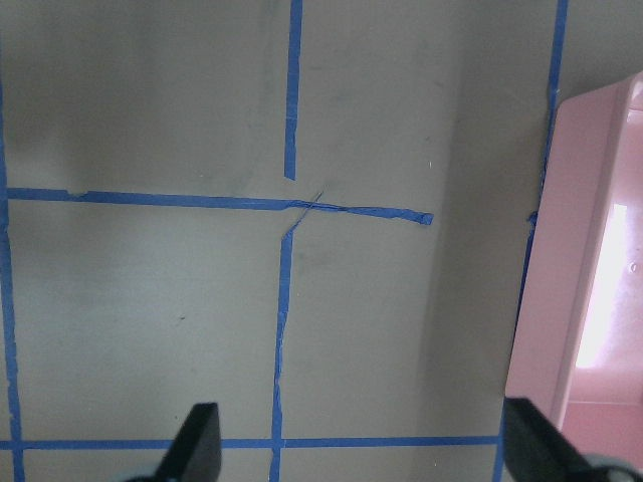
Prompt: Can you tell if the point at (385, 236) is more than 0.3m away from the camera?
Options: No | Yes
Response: Yes

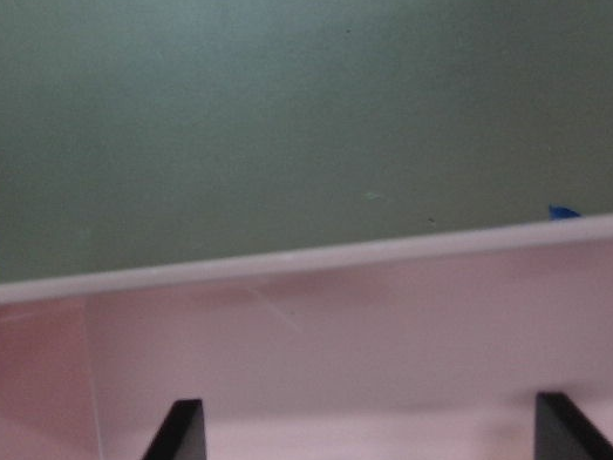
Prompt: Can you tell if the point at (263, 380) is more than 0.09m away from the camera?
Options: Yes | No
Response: Yes

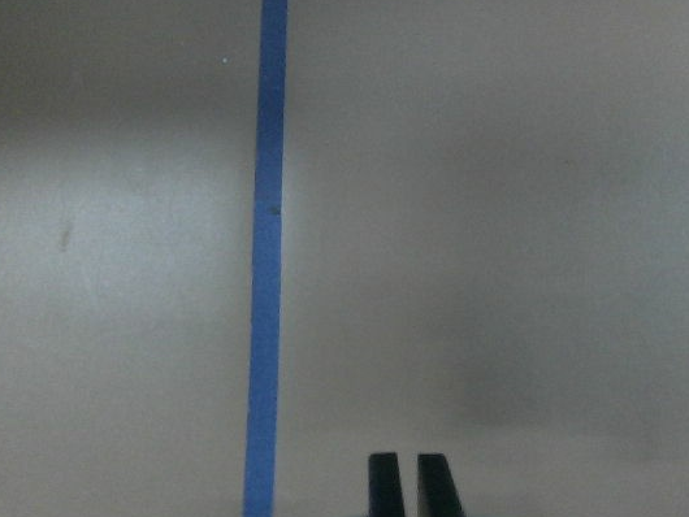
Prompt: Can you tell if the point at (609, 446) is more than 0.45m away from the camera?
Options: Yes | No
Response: No

